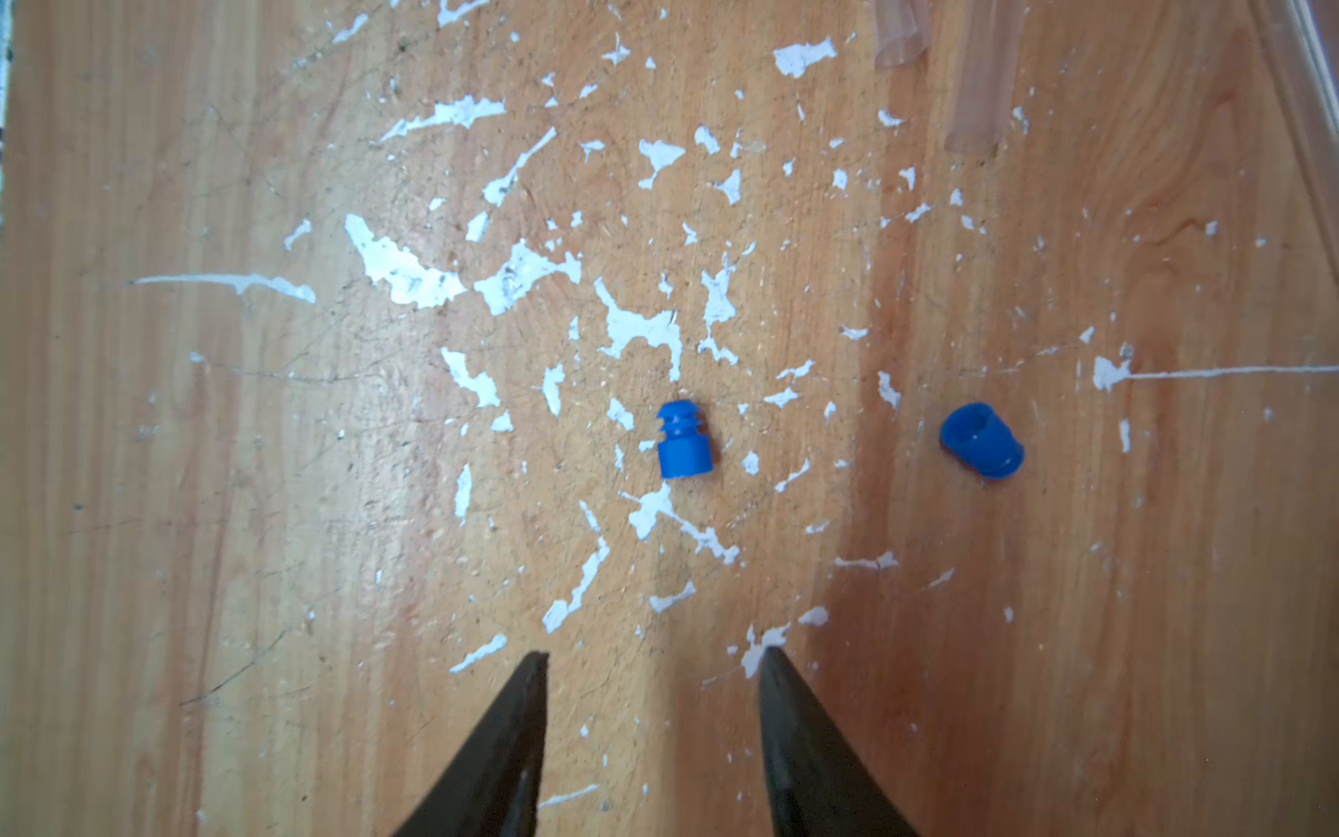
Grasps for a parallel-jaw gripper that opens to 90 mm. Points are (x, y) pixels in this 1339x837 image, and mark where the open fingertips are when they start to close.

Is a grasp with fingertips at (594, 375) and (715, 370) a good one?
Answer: No

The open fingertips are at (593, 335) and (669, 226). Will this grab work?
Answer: No

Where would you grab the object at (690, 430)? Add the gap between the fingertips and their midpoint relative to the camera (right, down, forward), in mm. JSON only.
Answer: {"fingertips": [[621, 442], [740, 431]], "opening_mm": 37, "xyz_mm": [8, 8, 146]}

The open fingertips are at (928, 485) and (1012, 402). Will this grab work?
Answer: Yes

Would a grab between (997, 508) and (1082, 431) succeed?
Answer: No

